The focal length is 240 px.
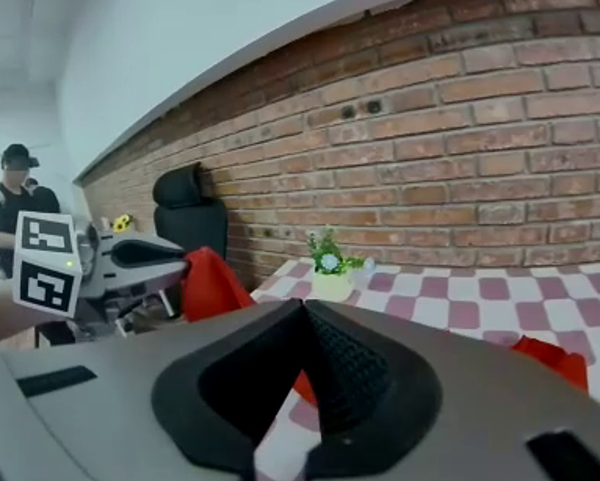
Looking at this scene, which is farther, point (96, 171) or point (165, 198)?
point (96, 171)

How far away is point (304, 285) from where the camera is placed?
0.695m

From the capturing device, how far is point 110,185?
1917 mm

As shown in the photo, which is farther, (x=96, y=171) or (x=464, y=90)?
(x=96, y=171)

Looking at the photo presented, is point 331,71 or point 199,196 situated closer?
point 331,71

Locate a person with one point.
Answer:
(16,190)

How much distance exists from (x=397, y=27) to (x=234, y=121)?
1.995 feet

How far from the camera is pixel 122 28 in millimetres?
720

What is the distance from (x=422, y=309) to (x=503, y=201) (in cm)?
31.5

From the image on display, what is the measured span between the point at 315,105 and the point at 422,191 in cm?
37.1

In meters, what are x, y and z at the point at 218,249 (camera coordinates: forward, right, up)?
(0.884, -0.307, -0.041)

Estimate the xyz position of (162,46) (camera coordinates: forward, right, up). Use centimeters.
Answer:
(61.7, -53.3, 69.1)

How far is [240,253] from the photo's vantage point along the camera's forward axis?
3.464 ft

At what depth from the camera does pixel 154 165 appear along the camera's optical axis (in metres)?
1.217

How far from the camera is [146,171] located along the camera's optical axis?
51.39 inches

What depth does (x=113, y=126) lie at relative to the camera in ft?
3.610

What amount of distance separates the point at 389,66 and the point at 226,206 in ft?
2.614

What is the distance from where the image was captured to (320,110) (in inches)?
22.82
